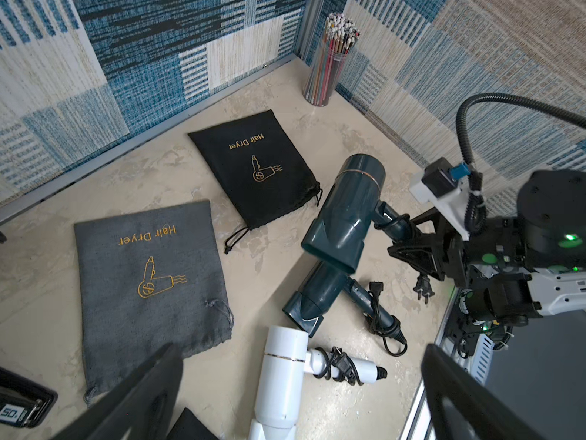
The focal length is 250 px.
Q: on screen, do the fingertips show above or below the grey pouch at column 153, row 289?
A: below
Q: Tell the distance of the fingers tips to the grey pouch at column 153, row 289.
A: 39.8 centimeters
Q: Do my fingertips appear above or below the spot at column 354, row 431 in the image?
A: above
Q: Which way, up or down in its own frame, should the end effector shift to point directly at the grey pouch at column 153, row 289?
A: down
